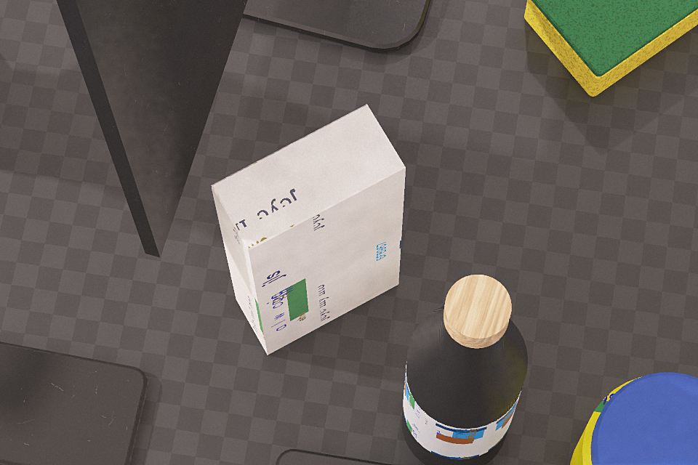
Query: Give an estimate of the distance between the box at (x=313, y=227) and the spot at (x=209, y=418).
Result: 195 mm.
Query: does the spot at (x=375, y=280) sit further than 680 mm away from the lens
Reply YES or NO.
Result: YES.
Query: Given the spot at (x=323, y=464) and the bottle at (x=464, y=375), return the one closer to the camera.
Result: The bottle at (x=464, y=375).
